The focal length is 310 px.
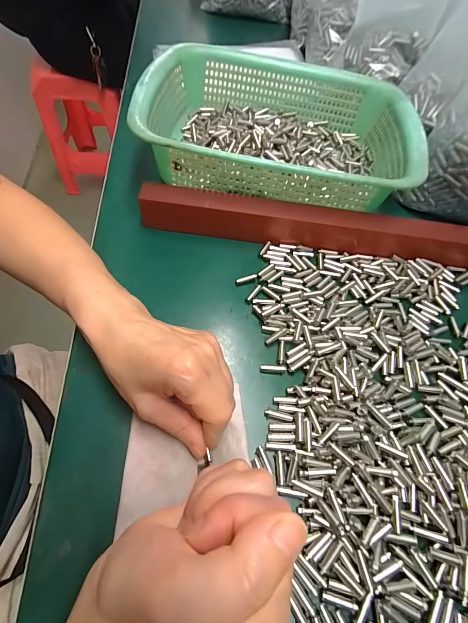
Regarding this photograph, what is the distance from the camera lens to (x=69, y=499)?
20.0cm

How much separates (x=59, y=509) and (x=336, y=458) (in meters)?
0.184

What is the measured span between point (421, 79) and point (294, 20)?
0.352 m

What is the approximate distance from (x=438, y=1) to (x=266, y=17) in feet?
1.370

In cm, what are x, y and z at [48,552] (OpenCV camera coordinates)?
(-11.0, 14.2, 18.5)

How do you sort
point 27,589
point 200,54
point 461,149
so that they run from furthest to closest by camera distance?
point 200,54
point 461,149
point 27,589

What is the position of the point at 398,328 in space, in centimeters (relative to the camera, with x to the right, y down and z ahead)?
(14.9, 1.5, 28.4)

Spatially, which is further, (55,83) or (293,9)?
(55,83)

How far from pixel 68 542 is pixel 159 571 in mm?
121

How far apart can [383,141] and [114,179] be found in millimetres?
331

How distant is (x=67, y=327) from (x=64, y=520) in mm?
473

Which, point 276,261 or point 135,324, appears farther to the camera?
point 276,261

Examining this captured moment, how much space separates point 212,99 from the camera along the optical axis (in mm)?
429

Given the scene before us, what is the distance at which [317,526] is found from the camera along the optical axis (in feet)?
0.657

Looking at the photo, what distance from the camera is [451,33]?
354 mm

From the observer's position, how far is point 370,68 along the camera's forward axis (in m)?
0.418

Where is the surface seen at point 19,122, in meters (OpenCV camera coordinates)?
(-0.838, -0.741, 1.226)

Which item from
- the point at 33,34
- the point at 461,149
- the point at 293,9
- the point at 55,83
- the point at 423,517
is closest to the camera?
the point at 423,517

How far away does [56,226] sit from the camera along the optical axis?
10.71 inches

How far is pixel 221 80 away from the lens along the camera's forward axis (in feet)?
1.355

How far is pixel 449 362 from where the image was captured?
0.271 m

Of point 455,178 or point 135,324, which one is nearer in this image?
point 135,324

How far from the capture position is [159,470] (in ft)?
0.689
